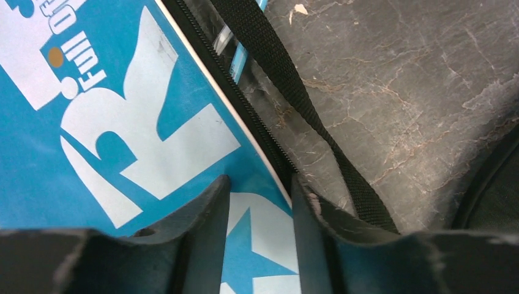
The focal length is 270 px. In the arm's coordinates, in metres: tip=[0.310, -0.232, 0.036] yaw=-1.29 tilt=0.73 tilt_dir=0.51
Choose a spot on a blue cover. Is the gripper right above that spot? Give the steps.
Blue cover: at (123, 134)
Spot straight below the gripper: (260, 180)
Offset right in the picture ~ -0.082 m
Offset up in the picture ~ 0.026 m
Picture right, in the arm's axes = (cos(yaw), sin(yaw)) = (cos(-1.29), sin(-1.29)) = (0.277, -0.961)
Picture up, in the arm's axes = (-sin(yaw), cos(yaw)) = (0.961, 0.277)
Move = offset right * picture right + offset up * picture up = -0.082 * (0.277, -0.961) + 0.026 * (0.961, 0.277) = (0.002, 0.086) m
Goal = tip + move = (0.310, -0.232) + (0.002, 0.086) = (0.312, -0.146) m
Distance to move = sqrt(0.002**2 + 0.086**2) = 0.086 m
Lined up (within 0.02 m)? 0.086 >= 0.02, so no
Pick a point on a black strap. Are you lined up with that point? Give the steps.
Black strap: at (370, 214)
Spot straight below the gripper: (260, 180)
Offset right in the picture ~ 0.065 m
Offset up in the picture ~ -0.025 m
Picture right, in the arm's axes = (cos(yaw), sin(yaw)) = (cos(-1.29), sin(-1.29)) = (0.277, -0.961)
Picture up, in the arm's axes = (-sin(yaw), cos(yaw)) = (0.961, 0.277)
Move = offset right * picture right + offset up * picture up = 0.065 * (0.277, -0.961) + (-0.025) * (0.961, 0.277) = (-0.006, -0.069) m
Goal = tip + move = (0.310, -0.232) + (-0.006, -0.069) = (0.304, -0.301) m
Distance to move = sqrt((-0.006)**2 + (-0.069)**2) = 0.069 m
Lined up (within 0.02 m)? 0.069 >= 0.02, so no
